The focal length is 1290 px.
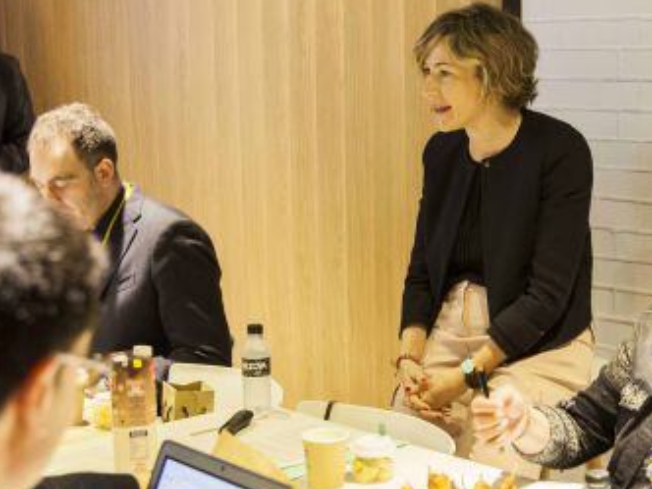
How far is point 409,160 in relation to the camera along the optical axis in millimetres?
4640

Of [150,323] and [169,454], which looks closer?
[169,454]

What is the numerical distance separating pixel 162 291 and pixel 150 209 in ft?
0.81

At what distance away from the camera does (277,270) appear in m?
5.28

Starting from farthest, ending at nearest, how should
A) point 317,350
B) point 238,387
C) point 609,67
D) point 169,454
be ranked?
point 317,350 → point 609,67 → point 238,387 → point 169,454

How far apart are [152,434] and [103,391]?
1.87ft

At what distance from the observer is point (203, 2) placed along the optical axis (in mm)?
5498

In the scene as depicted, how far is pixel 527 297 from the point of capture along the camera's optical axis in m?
3.65

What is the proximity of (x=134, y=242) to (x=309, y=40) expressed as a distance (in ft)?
5.24

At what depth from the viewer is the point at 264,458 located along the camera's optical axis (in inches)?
92.6

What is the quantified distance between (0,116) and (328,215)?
195 cm

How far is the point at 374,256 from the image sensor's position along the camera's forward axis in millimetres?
4817

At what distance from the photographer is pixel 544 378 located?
3684 mm

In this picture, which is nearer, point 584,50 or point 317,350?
point 584,50

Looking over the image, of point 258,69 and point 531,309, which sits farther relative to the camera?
point 258,69

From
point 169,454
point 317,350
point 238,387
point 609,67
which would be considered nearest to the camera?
point 169,454

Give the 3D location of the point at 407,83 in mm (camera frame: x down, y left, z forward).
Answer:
(-575, -292, 4598)

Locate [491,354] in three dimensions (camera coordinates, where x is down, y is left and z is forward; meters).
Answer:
(0.32, -0.48, 3.66)

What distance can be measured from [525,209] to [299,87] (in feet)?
5.30

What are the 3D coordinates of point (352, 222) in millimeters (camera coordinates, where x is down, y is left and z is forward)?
(-82, -102, 4885)

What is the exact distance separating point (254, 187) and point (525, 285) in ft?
6.15

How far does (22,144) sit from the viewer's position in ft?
20.1

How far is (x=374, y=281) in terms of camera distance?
4.83 m
